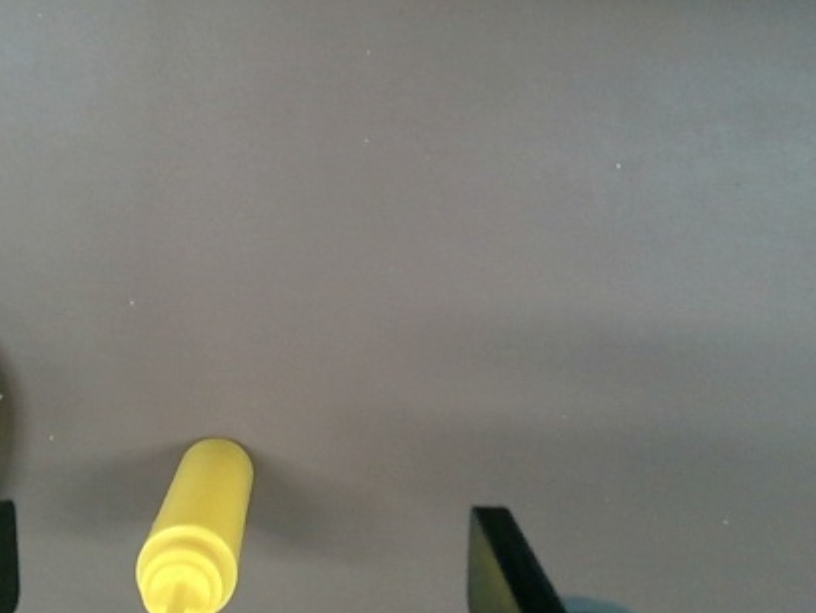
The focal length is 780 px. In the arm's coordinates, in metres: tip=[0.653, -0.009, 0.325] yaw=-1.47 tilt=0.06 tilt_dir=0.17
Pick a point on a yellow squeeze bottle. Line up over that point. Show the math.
Yellow squeeze bottle: pixel (186, 566)
Spot straight below the gripper: (280, 308)
Error right in the picture ~ -0.041 m
Error up in the picture ~ -0.096 m
Picture right, in the arm's axes = (cos(yaw), sin(yaw)) = (cos(-1.47), sin(-1.47)) = (0.101, -0.995)
Picture up, in the arm's axes = (-sin(yaw), cos(yaw)) = (0.995, 0.101)
Move = error right * picture right + error up * picture up = -0.041 * (0.101, -0.995) + (-0.096) * (0.995, 0.101) = (-0.100, 0.031) m
New position = tip + move = (0.653, -0.009) + (-0.100, 0.031) = (0.553, 0.022) m
Distance to move = sqrt((-0.100)**2 + 0.031**2) = 0.105 m
Lined up before the move (within 0.02 m)? 0.105 >= 0.02, so no
